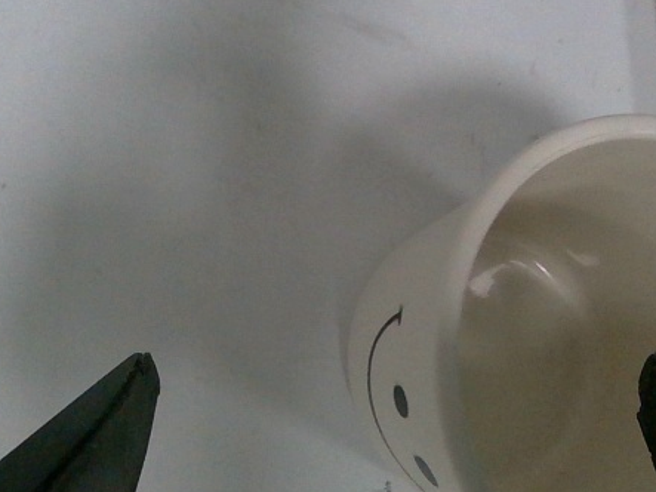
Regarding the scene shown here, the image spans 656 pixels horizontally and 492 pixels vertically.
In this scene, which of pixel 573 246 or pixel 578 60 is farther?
pixel 578 60

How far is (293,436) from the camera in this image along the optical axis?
0.170 m

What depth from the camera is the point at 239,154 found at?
0.183m

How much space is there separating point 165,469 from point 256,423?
2.7 cm

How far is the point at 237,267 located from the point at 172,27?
8.0cm

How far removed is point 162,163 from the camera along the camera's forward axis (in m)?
0.177

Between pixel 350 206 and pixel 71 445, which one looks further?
pixel 350 206

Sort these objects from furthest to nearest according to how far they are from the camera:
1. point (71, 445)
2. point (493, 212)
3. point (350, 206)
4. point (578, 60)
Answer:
point (578, 60) → point (350, 206) → point (493, 212) → point (71, 445)

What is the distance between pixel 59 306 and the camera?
164mm

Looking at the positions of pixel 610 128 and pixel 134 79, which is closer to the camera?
pixel 610 128

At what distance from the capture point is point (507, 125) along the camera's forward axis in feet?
0.667

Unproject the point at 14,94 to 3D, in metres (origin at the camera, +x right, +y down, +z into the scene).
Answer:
(-0.092, -0.045, 0.173)

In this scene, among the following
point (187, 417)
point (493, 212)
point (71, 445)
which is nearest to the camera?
point (71, 445)

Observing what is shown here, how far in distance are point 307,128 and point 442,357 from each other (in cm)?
11.3

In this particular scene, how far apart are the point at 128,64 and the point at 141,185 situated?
39 millimetres

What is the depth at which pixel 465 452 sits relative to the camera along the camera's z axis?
91 millimetres

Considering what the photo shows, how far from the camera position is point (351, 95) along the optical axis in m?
0.194

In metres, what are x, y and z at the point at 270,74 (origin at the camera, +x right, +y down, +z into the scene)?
(-0.019, -0.055, 0.190)

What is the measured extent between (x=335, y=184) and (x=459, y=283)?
96mm

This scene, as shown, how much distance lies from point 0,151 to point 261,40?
0.086 m

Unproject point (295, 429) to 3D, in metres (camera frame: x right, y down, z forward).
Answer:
(-0.009, 0.052, 0.170)

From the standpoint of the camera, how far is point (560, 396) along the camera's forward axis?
18.5 centimetres

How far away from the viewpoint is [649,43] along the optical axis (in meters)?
0.223
